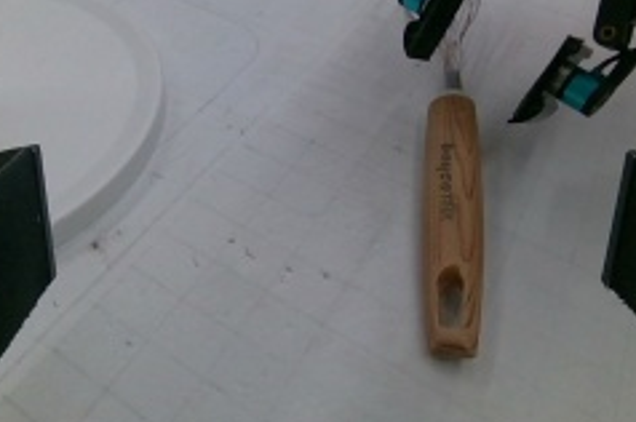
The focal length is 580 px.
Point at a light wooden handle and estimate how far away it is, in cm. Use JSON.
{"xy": [455, 206], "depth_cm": 22.3}
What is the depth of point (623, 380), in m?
0.198
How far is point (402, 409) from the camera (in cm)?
18.7
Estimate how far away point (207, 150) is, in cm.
26.6
